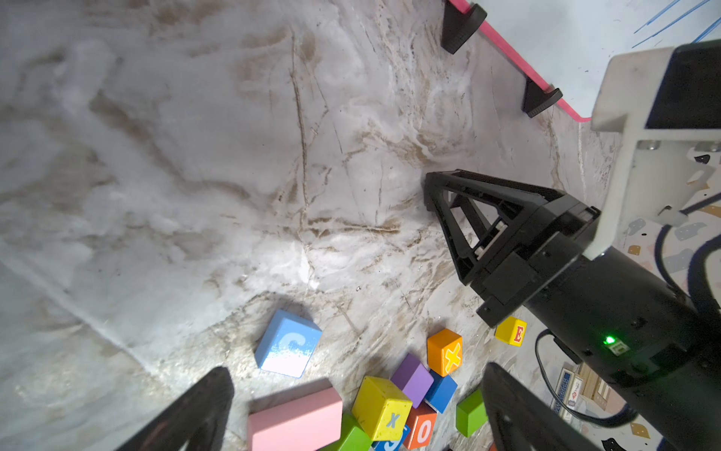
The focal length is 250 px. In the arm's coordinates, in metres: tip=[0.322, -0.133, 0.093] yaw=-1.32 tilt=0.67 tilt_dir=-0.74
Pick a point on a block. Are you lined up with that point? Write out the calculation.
Block: at (286, 348)
Spot straight below the gripper: (285, 302)
Offset right in the image ≈ -0.004 m
Offset up in the image ≈ -0.021 m
Image right, in the arm's axes = (cos(yaw), sin(yaw)) = (cos(-1.32), sin(-1.32)) = (0.248, -0.969)
Image up, in the arm's axes = (-sin(yaw), cos(yaw)) = (0.969, 0.248)
Move = offset right · image right + offset up · image up = -0.004 · (0.248, -0.969) + (-0.021) · (0.969, 0.248) = (-0.021, -0.001) m
New position = tip + move = (0.322, -0.133) + (-0.021, -0.001) = (0.301, -0.134) m
Distance to move = √((-0.021)² + (-0.001)²) = 0.021 m
Lined up (within 0.02 m)? 0.021 ≥ 0.02, so no
